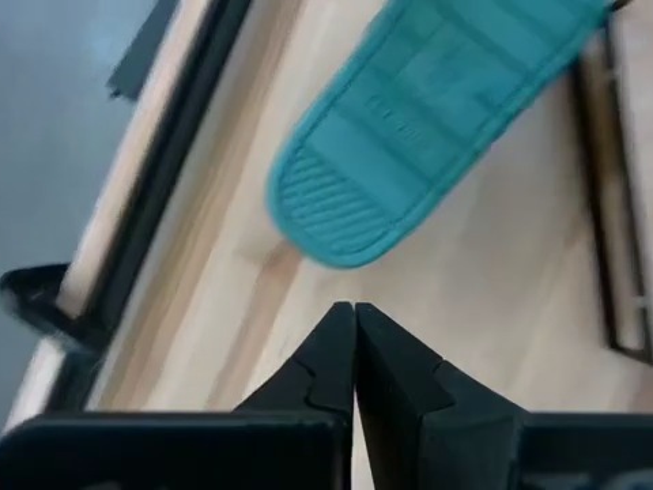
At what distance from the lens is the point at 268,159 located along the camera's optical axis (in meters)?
0.289

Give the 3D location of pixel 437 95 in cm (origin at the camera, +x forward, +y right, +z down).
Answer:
(22.5, 5.6, -7.6)

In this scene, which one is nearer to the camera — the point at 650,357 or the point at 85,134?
the point at 650,357

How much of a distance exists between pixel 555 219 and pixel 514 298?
58 mm

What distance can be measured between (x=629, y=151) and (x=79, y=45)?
4.379 feet

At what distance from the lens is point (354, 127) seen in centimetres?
22.4

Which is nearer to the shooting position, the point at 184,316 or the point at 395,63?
the point at 395,63

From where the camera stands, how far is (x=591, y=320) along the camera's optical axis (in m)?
0.288

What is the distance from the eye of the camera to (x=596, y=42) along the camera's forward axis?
26.2 cm

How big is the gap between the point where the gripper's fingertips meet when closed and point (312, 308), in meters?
0.184

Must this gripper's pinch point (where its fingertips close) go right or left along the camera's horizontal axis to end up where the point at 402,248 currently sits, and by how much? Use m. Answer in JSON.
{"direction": "right", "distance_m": 0.041}

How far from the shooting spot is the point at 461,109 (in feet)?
0.740

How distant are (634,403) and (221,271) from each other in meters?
0.285

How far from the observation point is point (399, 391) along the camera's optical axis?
0.068m

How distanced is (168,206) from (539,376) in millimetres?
269

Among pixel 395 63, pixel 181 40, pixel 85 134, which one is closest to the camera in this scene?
pixel 395 63

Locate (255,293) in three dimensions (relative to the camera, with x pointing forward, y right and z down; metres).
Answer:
(0.291, -0.047, 0.032)

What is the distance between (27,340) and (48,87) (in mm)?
689

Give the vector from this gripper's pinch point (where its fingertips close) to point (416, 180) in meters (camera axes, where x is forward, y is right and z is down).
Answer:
(0.115, 0.037, -0.053)

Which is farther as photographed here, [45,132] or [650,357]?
[45,132]

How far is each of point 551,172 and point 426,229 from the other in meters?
0.089

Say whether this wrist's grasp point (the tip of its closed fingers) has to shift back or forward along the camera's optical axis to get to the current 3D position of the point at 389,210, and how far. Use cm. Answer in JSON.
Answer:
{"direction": "forward", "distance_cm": 11.5}

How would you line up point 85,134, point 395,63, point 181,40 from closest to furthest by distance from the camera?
point 395,63 → point 181,40 → point 85,134

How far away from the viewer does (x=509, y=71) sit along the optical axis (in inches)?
8.97

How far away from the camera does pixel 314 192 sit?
22.7 cm

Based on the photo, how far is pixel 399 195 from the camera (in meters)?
0.225

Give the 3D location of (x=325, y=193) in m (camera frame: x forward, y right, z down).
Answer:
(0.226, 0.000, -0.026)
